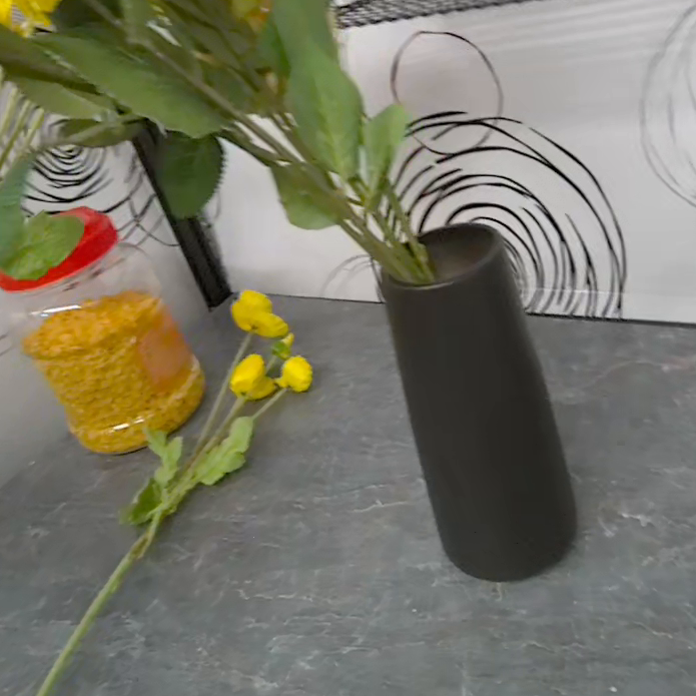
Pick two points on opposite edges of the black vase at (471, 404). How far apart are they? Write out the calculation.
True size ~ 8.3 cm
Endpoints: (410, 421), (545, 386)
Size in the image = sqrt((545 - 410)**2 + (421 - 386)**2) = 139 px
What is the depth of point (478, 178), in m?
0.71
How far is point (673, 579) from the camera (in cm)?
42.6
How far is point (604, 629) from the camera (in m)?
0.41
